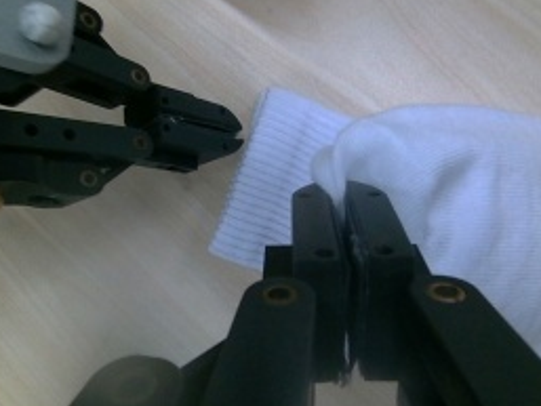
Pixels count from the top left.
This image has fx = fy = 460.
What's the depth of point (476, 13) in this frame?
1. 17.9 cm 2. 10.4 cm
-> 1.
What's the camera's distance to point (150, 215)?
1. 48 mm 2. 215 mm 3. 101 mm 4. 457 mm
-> 2.
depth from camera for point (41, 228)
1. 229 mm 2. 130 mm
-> 1.
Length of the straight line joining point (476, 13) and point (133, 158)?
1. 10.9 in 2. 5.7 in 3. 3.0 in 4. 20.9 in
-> 2.
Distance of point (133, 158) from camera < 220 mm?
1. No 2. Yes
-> 2.
